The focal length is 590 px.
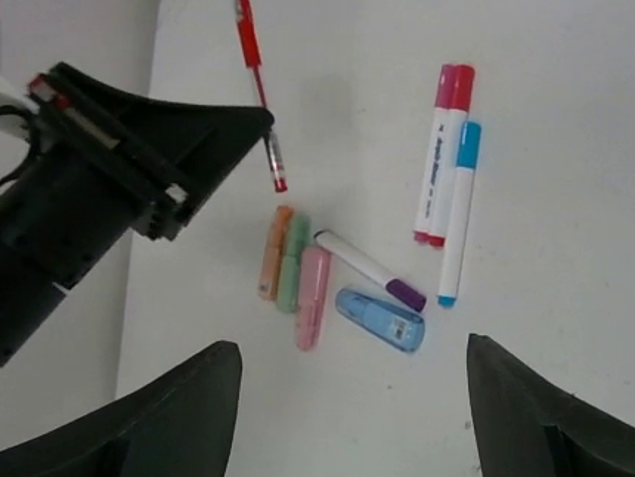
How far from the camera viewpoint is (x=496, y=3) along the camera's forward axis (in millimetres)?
382

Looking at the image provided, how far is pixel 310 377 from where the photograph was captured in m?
0.481

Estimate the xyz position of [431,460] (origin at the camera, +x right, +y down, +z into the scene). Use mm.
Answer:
(77, 149, 379)

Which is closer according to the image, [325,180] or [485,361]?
[485,361]

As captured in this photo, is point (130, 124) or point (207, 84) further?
point (207, 84)

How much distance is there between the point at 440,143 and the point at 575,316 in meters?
0.146

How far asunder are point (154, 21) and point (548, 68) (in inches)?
24.14

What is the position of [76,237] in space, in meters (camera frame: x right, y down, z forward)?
(-0.120, 0.000, 0.304)

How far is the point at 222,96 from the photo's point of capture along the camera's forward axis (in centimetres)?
63.5

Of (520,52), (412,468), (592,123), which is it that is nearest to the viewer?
(592,123)

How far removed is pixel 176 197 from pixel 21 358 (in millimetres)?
511

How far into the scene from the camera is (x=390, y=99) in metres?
0.445

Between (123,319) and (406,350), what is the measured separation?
50.6cm

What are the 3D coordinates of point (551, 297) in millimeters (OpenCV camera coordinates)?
(137, 35, 329)

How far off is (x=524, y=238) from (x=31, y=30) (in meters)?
0.637

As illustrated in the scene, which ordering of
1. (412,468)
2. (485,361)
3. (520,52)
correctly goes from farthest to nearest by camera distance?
(412,468) → (520,52) → (485,361)

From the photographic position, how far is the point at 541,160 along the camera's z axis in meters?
0.345

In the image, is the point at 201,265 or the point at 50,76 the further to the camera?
the point at 201,265

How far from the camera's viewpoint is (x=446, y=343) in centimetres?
38.2

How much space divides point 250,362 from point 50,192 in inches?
11.51

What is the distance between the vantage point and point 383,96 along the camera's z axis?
1.485ft

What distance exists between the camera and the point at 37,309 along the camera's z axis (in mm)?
300

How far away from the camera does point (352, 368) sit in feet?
1.462
